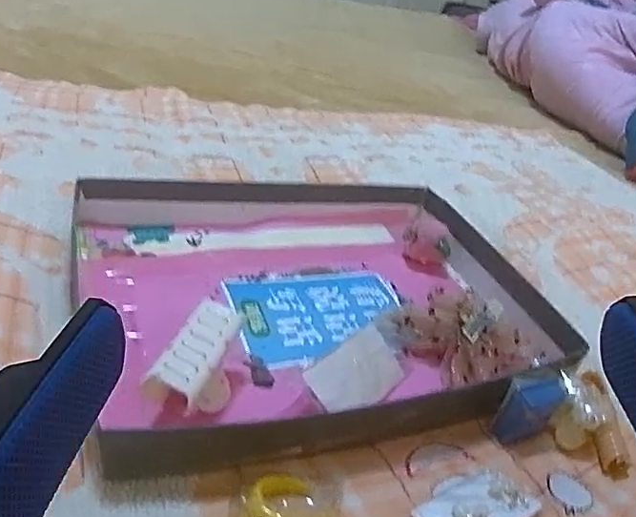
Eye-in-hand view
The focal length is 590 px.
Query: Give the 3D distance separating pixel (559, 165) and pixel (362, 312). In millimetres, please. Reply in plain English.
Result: Straight-line distance, pixel (559, 165) to pixel (362, 312): 496 mm.
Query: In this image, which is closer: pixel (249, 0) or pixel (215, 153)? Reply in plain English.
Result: Between pixel (249, 0) and pixel (215, 153), the lens is nearest to pixel (215, 153).
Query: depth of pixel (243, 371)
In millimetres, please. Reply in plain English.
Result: Seen from the camera, pixel (243, 371) lies at a depth of 336 mm.
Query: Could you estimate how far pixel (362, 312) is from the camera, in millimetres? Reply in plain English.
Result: The estimated depth of pixel (362, 312) from the camera is 404 mm.
